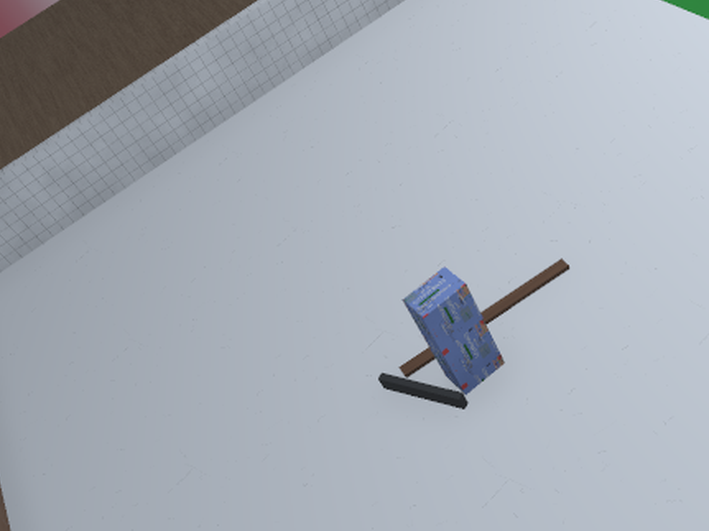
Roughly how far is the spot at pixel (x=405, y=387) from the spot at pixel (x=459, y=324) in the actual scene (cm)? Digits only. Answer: 10.6
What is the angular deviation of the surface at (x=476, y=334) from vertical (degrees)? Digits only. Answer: 0
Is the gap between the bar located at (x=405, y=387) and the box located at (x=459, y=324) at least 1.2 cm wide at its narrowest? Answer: No
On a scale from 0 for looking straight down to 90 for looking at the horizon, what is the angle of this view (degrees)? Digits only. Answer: 51
